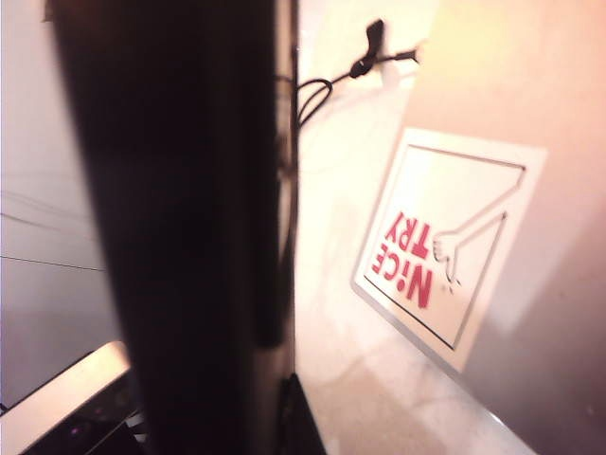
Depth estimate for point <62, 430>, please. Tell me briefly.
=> About 160 mm from the camera.
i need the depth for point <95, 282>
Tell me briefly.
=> Point <95, 282> sits about 1039 mm away.
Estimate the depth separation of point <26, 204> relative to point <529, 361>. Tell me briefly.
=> Roughly 812 mm farther from the camera.
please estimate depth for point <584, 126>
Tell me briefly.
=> Close to 146 mm.
